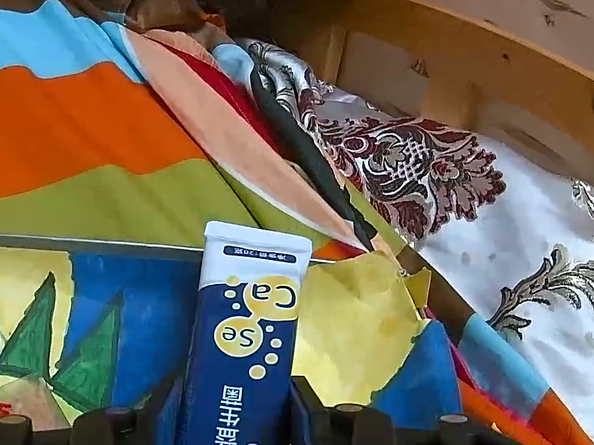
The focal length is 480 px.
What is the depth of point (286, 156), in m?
0.309
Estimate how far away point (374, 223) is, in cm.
28.9
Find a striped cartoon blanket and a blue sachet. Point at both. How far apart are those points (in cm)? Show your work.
Striped cartoon blanket: at (22, 142), depth: about 25.3 cm
Blue sachet: at (246, 362), depth: about 13.8 cm
Offset in the image plane: about 16.3 cm
Depth offset = 25.3 - 13.8 = 11.5 cm
Total distance = sqrt(offset in the image plane^2 + depth offset^2) = sqrt(16.3^2 + 11.5^2) = 19.9 cm
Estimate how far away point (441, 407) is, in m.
0.191
